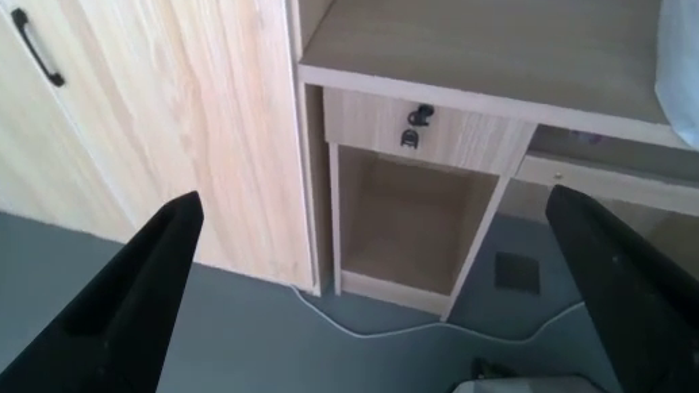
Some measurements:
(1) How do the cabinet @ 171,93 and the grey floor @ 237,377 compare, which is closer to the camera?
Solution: The cabinet is in front.
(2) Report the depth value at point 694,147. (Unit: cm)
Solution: The camera is 53.0 centimeters from point 694,147.
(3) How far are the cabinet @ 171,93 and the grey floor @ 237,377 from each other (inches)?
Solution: I get 25.7 inches.
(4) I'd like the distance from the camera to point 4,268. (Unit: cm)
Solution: Close to 114.2 centimeters.
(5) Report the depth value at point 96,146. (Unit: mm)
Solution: Roughly 811 millimeters from the viewpoint.
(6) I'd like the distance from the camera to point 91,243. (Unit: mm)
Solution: Roughly 1198 millimeters.
